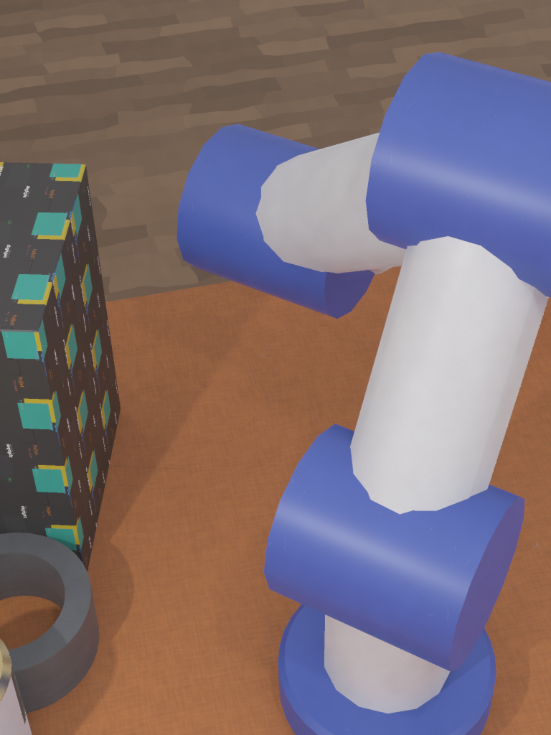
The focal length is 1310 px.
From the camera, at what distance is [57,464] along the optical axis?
0.822m

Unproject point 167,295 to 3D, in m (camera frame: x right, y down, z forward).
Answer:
(-0.092, -0.062, 1.116)

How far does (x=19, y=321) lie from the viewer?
0.747 meters

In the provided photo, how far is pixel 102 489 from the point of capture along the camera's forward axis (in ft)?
3.135

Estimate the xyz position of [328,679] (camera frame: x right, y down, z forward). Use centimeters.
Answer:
(3.3, 19.2, 80.4)

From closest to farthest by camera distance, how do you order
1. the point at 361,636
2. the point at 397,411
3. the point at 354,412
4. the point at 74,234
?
the point at 397,411 → the point at 361,636 → the point at 74,234 → the point at 354,412

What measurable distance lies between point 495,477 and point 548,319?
0.185 m

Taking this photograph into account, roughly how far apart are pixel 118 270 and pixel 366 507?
1723 mm

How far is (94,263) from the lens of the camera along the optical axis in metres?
0.896

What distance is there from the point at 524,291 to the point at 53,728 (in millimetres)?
409

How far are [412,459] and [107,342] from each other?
34.2 centimetres

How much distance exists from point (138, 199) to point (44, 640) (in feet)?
5.843

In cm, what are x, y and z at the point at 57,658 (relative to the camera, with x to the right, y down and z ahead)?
(-13.5, 18.0, 80.9)

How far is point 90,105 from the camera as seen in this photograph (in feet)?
9.036

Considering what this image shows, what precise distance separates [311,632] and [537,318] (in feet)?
0.888

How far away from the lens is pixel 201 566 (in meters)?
0.910

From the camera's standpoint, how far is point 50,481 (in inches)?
32.81

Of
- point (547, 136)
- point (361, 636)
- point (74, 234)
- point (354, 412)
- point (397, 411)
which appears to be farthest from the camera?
point (354, 412)

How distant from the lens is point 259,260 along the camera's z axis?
853 mm

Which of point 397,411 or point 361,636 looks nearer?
point 397,411

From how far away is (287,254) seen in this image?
832 millimetres

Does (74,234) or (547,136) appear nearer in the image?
(547,136)
